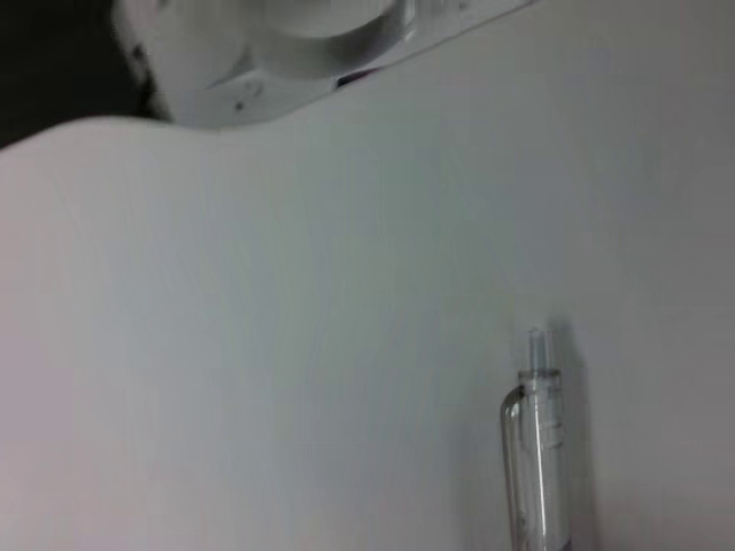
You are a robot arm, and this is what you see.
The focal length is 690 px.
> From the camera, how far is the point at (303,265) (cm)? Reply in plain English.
Measured from the camera, the point at (303,265) is 20.4 cm away.
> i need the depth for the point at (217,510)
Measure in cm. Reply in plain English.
The range from the camera to the point at (217,510) is 19.6 cm.
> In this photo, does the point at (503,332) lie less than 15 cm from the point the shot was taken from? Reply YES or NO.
NO
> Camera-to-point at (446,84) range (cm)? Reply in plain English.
The point at (446,84) has a depth from the camera of 20.9 cm.
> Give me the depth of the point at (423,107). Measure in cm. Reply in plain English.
From the lens, the point at (423,107) is about 20.9 cm away.
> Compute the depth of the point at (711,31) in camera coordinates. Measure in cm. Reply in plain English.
The depth of the point at (711,31) is 21.1 cm.
